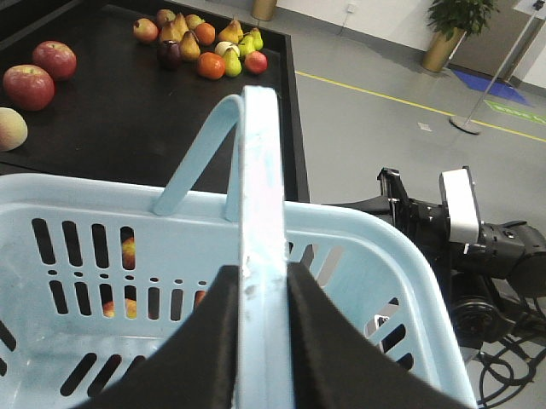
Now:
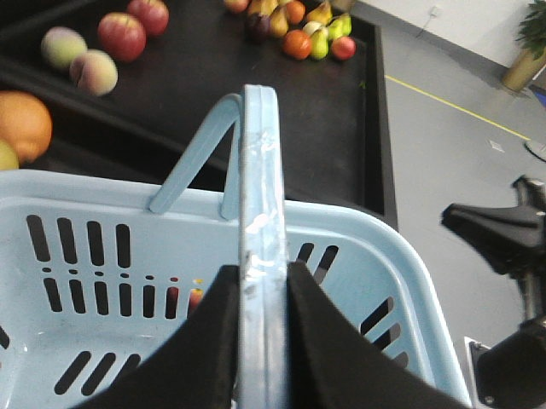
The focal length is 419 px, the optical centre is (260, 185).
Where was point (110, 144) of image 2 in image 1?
hidden
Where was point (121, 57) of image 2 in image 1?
[30, 107]
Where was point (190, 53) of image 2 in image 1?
[104, 90]
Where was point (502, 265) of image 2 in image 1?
moved
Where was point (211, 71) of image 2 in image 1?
[126, 105]
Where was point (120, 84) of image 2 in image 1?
[32, 135]
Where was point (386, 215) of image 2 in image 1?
hidden
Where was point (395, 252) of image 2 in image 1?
moved
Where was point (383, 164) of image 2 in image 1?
[299, 168]
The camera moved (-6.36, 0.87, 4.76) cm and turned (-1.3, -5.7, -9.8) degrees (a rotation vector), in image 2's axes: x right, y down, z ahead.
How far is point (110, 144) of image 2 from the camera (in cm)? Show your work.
Match in image 1: hidden, so can't triangulate
Depth by eye ≈ 64.5 cm
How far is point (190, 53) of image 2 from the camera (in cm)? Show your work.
Match in image 1: (104, 90)
Lens distortion: small
With the camera's turn undone = (104, 90) rotated by (1.3, 5.7, 9.8) degrees = (168, 62)
Shift in x = 168 − 190 = -22 px
Pixels from centre = 168 − 260 = -92 px
Depth = (focal length × move right − pixels from centre × move ahead) / shift = (419 × (-6.36) − (-92) × 4.76) / (-22) = (-2664.84 − (-437.92)) / (-22) = -2226.92 / (-22) = 101.2 cm
